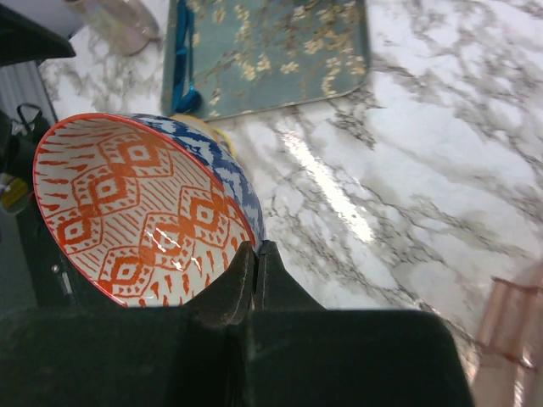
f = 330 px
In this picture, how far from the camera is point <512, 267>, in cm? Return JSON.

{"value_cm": 33.1}

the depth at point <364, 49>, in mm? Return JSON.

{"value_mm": 434}

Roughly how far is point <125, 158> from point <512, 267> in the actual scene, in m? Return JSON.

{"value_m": 0.365}

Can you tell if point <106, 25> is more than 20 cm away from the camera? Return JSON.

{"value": true}

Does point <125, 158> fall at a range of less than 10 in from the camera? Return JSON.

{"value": true}

